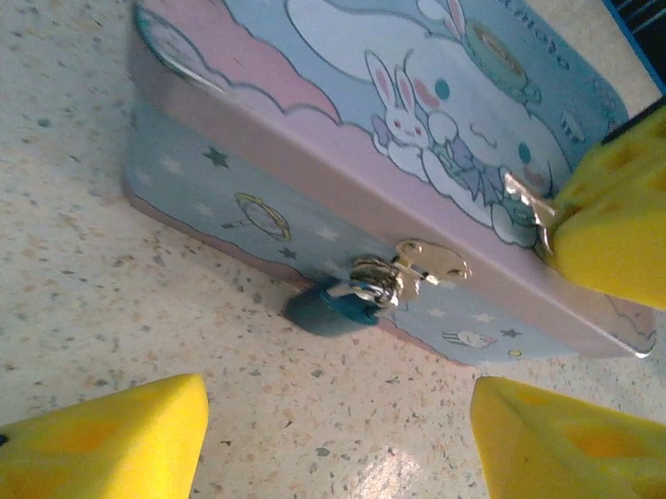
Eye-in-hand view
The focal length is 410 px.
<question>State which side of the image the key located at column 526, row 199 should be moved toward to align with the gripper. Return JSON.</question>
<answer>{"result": "left"}</answer>
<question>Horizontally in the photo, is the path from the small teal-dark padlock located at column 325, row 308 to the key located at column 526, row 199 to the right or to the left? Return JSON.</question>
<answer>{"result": "right"}</answer>
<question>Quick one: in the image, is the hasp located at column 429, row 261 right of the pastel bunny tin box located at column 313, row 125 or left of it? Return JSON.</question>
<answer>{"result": "right"}</answer>
